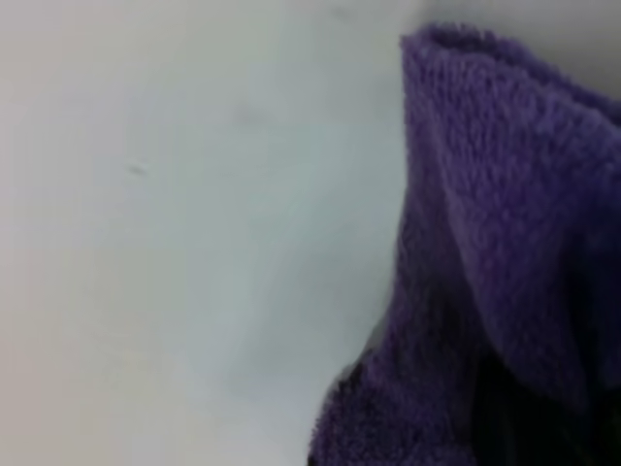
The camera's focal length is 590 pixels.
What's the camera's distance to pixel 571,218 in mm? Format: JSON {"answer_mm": 105}
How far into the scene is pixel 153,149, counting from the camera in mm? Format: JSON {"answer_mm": 131}
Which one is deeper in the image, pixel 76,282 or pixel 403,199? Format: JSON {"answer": "pixel 76,282"}
